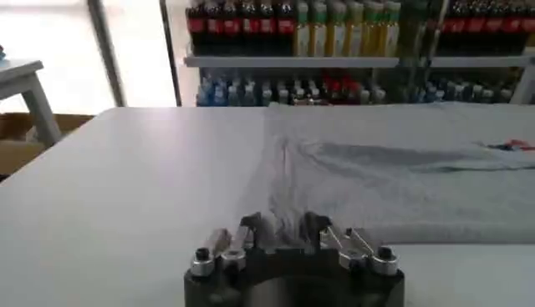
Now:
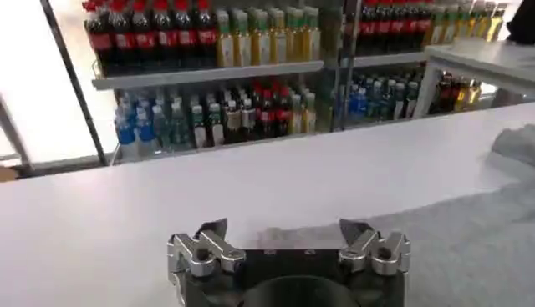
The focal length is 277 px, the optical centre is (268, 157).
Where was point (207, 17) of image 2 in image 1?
[288, 8]
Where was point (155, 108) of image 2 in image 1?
[230, 88]
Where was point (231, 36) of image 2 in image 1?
[308, 26]
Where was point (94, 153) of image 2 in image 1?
[176, 127]
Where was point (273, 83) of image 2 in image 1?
[344, 77]
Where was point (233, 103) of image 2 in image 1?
[301, 91]
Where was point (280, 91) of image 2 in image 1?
[349, 85]
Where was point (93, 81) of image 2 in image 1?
[184, 58]
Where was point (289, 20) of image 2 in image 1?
[368, 14]
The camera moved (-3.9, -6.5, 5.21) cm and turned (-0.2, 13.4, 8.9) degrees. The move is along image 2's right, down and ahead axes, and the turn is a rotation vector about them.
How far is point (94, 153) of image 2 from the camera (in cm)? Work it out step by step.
Match in image 1: (176, 127)
Lens distortion: small
Corrected for the turn = (176, 127) rotated by (0.2, -13.4, -8.9) degrees = (92, 144)
Parallax in y = 144 − 153 = -9 px, too small to triangulate
Depth by eye ≈ 175.4 cm
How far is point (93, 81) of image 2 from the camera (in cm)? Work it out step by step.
Match in image 1: (184, 58)
Lens distortion: small
Corrected for the turn = (184, 58) rotated by (0.2, -13.4, -8.9) degrees = (89, 67)
Parallax in y = 67 − 81 = -14 px
Pixels from centre = 67 − 157 = -90 px
Depth = (focal length × move down − pixels from centre × move ahead) / parallax = (277 × (-6.5) − (-90) × 5.21) / (-14) = (-1800.5 − (-468.9)) / (-14) = -1331.6 / (-14) = 95.1 cm
